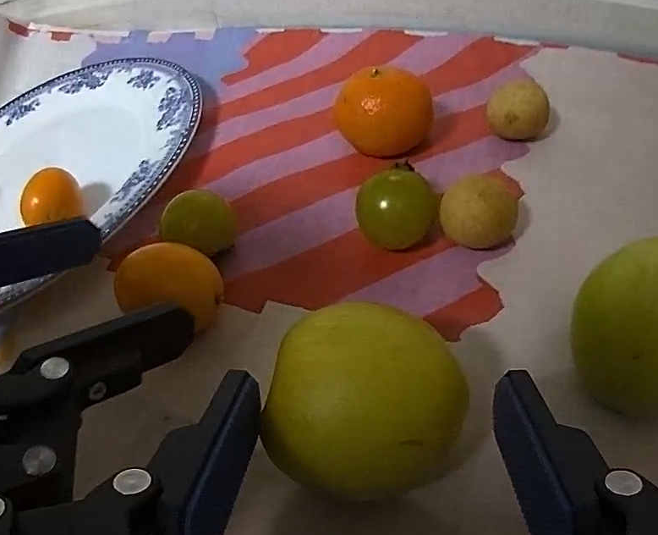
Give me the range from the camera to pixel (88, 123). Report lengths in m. Approx. 0.291 meters.
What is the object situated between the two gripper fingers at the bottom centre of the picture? It is a large, round, yellowish-green fruit.
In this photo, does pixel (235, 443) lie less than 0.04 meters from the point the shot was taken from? No.
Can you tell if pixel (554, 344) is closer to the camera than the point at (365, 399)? No.
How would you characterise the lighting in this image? The lighting is soft and somewhat dim, with the lower part of the scene appearing darker.
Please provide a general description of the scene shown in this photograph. Several round fruits in green, yellow and orange rest on a pale cloth printed with a red and pinkish-purple striped design. A white plate with a blue floral rim stands at the left, with a small orange fruit on it. Dark gripper fingers with metal fasteners reach in from the left and bottom of the view.
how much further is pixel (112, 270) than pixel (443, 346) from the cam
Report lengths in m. Approx. 0.090 meters.
